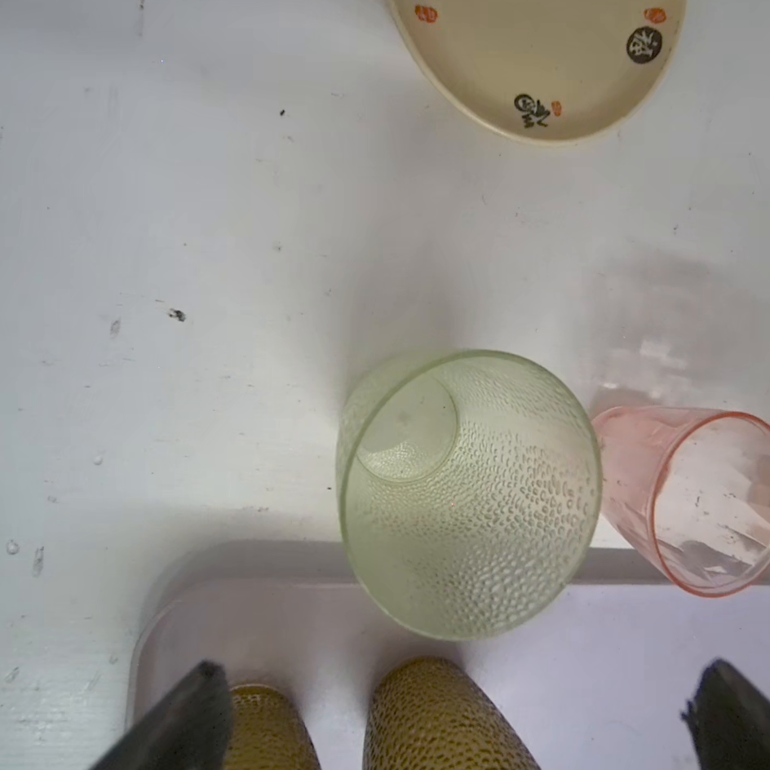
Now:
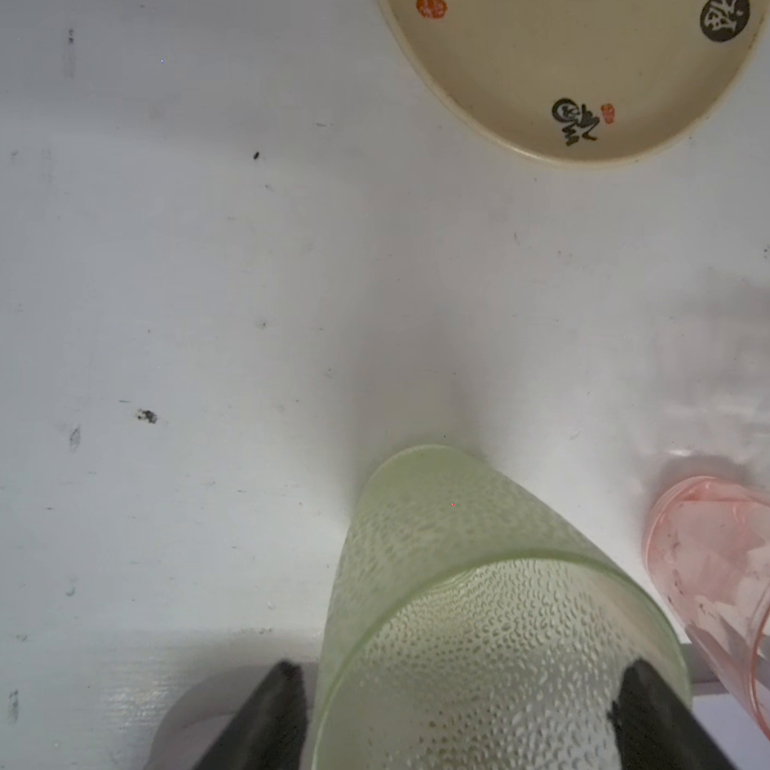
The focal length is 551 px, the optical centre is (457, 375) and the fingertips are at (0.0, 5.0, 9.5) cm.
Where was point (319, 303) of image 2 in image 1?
[324, 235]
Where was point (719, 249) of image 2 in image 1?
[639, 223]
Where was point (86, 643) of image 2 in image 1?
[107, 509]
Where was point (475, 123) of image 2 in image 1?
[458, 103]
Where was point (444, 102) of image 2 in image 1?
[434, 84]
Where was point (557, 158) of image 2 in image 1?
[518, 135]
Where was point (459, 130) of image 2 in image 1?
[443, 110]
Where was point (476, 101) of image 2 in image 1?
[459, 87]
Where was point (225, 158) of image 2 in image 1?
[254, 112]
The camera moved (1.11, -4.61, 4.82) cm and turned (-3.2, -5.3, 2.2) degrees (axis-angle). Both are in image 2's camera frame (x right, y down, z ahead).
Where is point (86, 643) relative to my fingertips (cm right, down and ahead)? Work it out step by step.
In image 1: (107, 509)
Lens distortion: small
Without the rotation = (107, 509) rotated by (3.2, 5.3, -2.2) degrees = (183, 482)
Shift in y = 482 − 643 = -161 px
Pixels from centre = 482 − 375 = 107 px
Depth = (focal length × move down − pixels from centre × move ahead) ÷ shift = (551 × (-4.61) − 107 × 4.82) ÷ (-161) = (-2540.11 − 515.74) ÷ (-161) = -3055.85 ÷ (-161) = 19.0 cm
Right of the camera ≈ -12.9 cm
Down from the camera ≈ 8.7 cm
Offset = (right, down, depth) − fingertips = (-12.9, 8.7, 19.0) − (0.0, 5.0, 9.5) = (-12.9, 3.7, 9.5) cm
Is that point where the fingertips would close? no
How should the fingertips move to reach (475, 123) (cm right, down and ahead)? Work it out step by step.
In image 1: (458, 103)
Lens distortion: small, but non-square pixels can throw off triangulation
Depth ≈ 18.5 cm
Right of the camera ≈ 0.6 cm
Down from the camera ≈ -7.9 cm
Offset = (right, down, depth) − fingertips = (0.6, -7.9, 18.5) − (0.0, 5.0, 9.5) = (0.6, -12.9, 9.0) cm
Is that point where the fingertips would close? no
